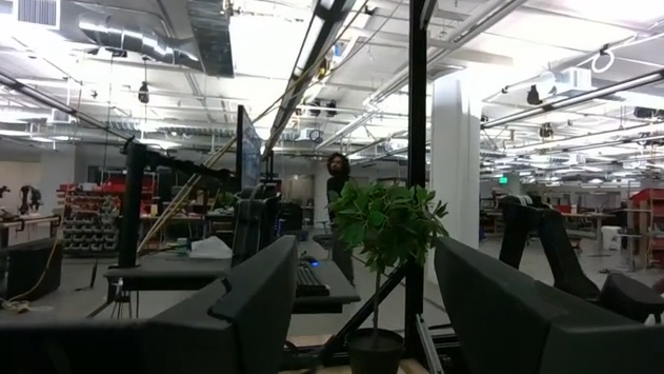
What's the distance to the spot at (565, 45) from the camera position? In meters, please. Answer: roughly 3.346 m
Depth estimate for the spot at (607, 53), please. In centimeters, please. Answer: roughly 327.8 cm
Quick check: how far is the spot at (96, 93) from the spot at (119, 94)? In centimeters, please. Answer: roughly 25.8 cm
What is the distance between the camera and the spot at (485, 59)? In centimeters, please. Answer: roughly 352.9 cm
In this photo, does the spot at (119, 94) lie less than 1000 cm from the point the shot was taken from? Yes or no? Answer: yes
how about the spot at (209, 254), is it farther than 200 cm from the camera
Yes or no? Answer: no
